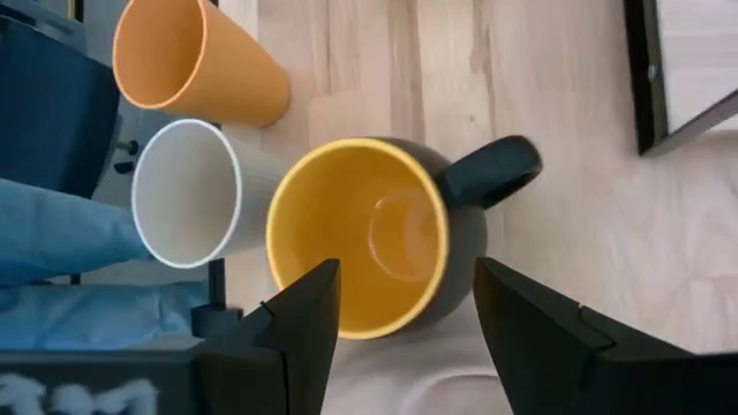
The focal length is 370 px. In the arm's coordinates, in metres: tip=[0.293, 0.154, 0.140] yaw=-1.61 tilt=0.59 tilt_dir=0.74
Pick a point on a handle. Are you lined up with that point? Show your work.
Handle: at (492, 172)
Spot straight below the gripper: (439, 262)
Offset right in the picture ≈ 0.019 m
Offset up in the picture ≈ 0.037 m
Picture right, in the arm's axes = (cos(yaw), sin(yaw)) = (cos(-1.61), sin(-1.61)) = (-0.039, -0.999)
Picture up, in the arm's axes = (-sin(yaw), cos(yaw)) = (0.999, -0.039)
Move = offset right · picture right + offset up · picture up = 0.019 · (-0.039, -0.999) + 0.037 · (0.999, -0.039) = (0.036, -0.020) m
Target = tip + move = (0.293, 0.154) + (0.036, -0.020) = (0.329, 0.134) m
Distance to move = √(0.036² + (-0.020)²) = 0.041 m
Lined up (within 0.02 m)? 0.041 ≥ 0.02, so no
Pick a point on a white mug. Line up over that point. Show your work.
White mug: at (205, 178)
Spot straight below the gripper: (439, 262)
Offset right in the picture ≈ -0.157 m
Offset up in the picture ≈ 0.045 m
Picture right, in the arm's axes = (cos(yaw), sin(yaw)) = (cos(-1.61), sin(-1.61)) = (-0.039, -0.999)
Picture up, in the arm's axes = (-sin(yaw), cos(yaw)) = (0.999, -0.039)
Move = offset right · picture right + offset up · picture up = -0.157 · (-0.039, -0.999) + 0.045 · (0.999, -0.039) = (0.051, 0.155) m
Target = tip + move = (0.293, 0.154) + (0.051, 0.155) = (0.344, 0.309) m
Distance to move = √(0.051² + 0.155²) = 0.163 m
Lined up to begin with (within 0.02 m)? 0.163 ≥ 0.02, so no
